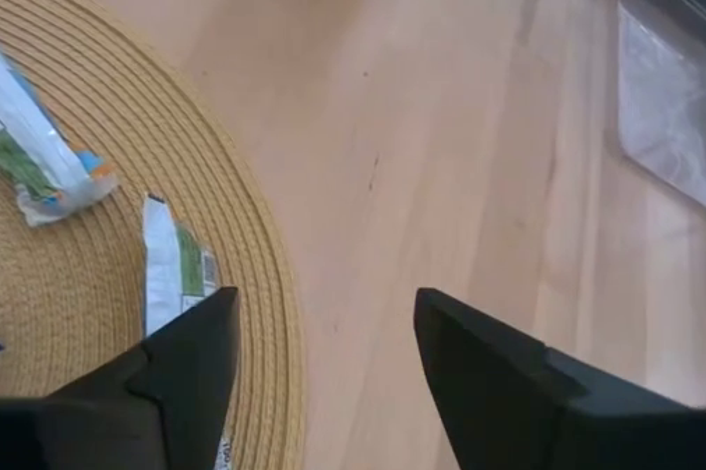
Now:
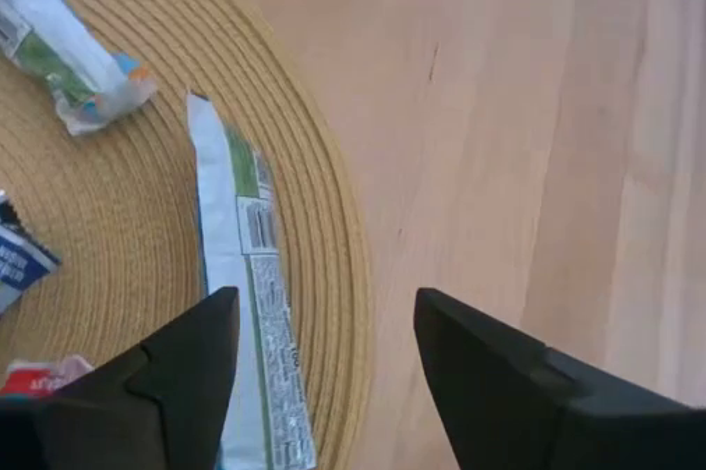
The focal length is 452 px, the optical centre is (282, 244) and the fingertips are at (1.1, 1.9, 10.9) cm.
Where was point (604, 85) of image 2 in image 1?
[520, 199]
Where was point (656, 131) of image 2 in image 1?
[564, 242]
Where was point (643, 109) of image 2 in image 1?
[554, 222]
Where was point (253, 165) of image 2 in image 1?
[200, 264]
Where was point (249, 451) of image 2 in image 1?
out of view
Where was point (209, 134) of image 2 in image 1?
[162, 232]
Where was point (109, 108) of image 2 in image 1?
[69, 202]
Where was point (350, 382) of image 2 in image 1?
out of view
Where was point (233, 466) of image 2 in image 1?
out of view
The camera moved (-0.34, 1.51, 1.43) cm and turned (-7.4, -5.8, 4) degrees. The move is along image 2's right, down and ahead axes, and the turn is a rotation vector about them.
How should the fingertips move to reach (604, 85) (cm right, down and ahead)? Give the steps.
Same point in image 1: (520, 199)
Lens distortion: small, but the shift is too small to rely on once the turn is undone
Depth ≈ 25.5 cm
Right of the camera ≈ 18.5 cm
Down from the camera ≈ -9.1 cm
From the fingertips = (right, down, depth) - fingertips = (18.5, -9.1, 25.5) - (1.1, 1.9, 10.9) = (17.4, -11.0, 14.6) cm
Between the fingers? no
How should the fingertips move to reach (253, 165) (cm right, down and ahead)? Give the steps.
Same point in image 1: (200, 264)
Lens distortion: small
With the camera's turn undone = (200, 264) rotated by (7.4, 5.8, -4) degrees = (246, 210)
Disparity in y = 210 - 165 = 45 px
Pixels from centre = 210 - 244 = -34 px
Depth = (focal length * move down - pixels from centre * move ahead) / disparity = (452 * 1.51 - (-34) * 1.43) / 45 = (682.52 - (-48.62)) / 45 = 731.14 / 45 = 16.2 cm
Right of the camera = (x - centre x) * depth / focal length = (253 - 282) * 16.2 / 452 = -1.0 cm
Down from the camera = (y - centre y) * depth / focal length = (165 - 244) * 16.2 / 452 = -2.8 cm
From the fingertips = (right, down, depth) - fingertips = (-1.0, -2.8, 16.2) - (1.1, 1.9, 10.9) = (-2.1, -4.7, 5.3) cm
Between the fingers? no
